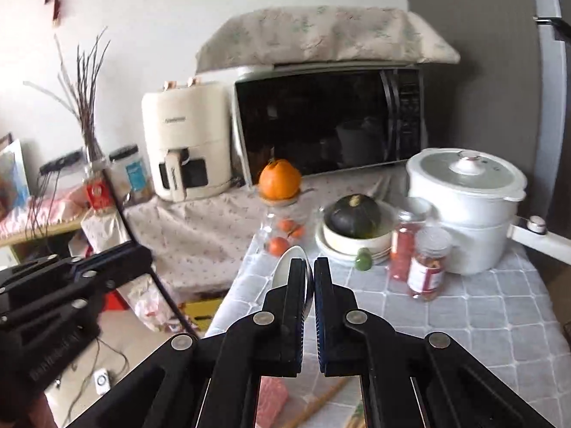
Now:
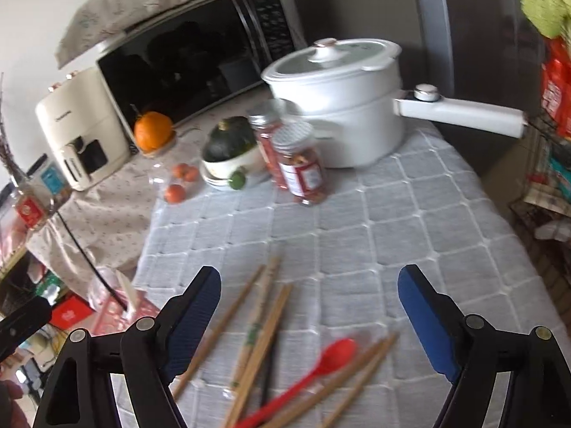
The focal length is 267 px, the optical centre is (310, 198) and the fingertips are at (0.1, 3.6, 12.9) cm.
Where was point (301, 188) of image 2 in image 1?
[422, 286]
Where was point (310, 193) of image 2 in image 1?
[428, 292]
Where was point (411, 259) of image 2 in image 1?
[497, 364]
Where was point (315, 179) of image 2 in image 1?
[437, 282]
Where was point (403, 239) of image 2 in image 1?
[493, 346]
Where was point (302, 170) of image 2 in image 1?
[433, 272]
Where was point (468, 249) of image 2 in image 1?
[538, 361]
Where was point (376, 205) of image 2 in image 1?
[476, 313]
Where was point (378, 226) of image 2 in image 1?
[476, 332]
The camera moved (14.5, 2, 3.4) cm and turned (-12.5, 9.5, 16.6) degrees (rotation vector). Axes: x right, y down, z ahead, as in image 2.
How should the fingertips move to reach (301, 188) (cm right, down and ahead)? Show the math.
Same point in image 1: (422, 286)
Lens distortion: too large to triangulate
Depth by eye ≈ 38.3 cm
Right of the camera = (x − centre x) × depth ÷ focal length = (301 − 310) × 38.3 ÷ 267 = -1.3 cm
Down from the camera = (y − centre y) × depth ÷ focal length = (188 − 198) × 38.3 ÷ 267 = -1.4 cm
From the fingertips = (right, down, depth) − fingertips = (-1.3, -1.4, 38.3) − (0.1, 3.6, 12.9) = (-1.4, -5.0, 25.4) cm
Between the fingers? no
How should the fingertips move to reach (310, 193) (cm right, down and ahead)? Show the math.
Same point in image 1: (428, 292)
Lens distortion: too large to triangulate
Depth by eye ≈ 39.1 cm
Right of the camera = (x − centre x) × depth ÷ focal length = (310 − 310) × 39.1 ÷ 267 = 0.0 cm
Down from the camera = (y − centre y) × depth ÷ focal length = (193 − 198) × 39.1 ÷ 267 = -0.7 cm
From the fingertips = (right, down, depth) − fingertips = (0.0, -0.7, 39.1) − (0.1, 3.6, 12.9) = (-0.1, -4.3, 26.2) cm
Between the fingers? no
